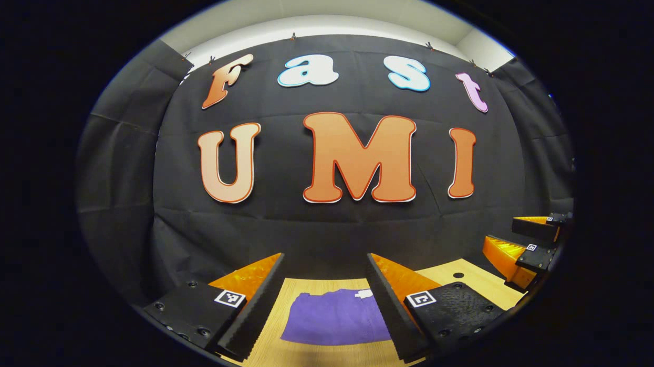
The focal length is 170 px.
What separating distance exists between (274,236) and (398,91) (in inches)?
29.14

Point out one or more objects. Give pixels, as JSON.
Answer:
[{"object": "purple garment", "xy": [335, 324]}, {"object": "wooden table", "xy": [303, 357]}]

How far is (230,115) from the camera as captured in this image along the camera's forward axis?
1.650ft

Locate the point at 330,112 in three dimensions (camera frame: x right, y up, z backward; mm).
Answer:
(13, 249, -481)

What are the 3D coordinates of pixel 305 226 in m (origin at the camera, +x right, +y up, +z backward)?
(-0.071, -0.160, -0.535)

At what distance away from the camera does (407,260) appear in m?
0.565

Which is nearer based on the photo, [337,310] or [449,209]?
[337,310]

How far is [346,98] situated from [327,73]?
15.7cm

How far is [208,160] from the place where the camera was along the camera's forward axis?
512 mm

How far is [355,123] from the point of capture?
487mm

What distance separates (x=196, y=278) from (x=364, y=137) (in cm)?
105.9

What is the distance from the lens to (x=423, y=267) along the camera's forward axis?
56.5cm

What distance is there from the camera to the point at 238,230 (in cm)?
54.2

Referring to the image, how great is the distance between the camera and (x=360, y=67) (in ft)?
1.608

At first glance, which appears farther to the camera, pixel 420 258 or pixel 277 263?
pixel 420 258

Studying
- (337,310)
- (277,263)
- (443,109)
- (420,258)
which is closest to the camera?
(277,263)

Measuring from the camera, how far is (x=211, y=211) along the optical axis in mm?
531

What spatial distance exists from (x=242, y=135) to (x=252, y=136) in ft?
0.133
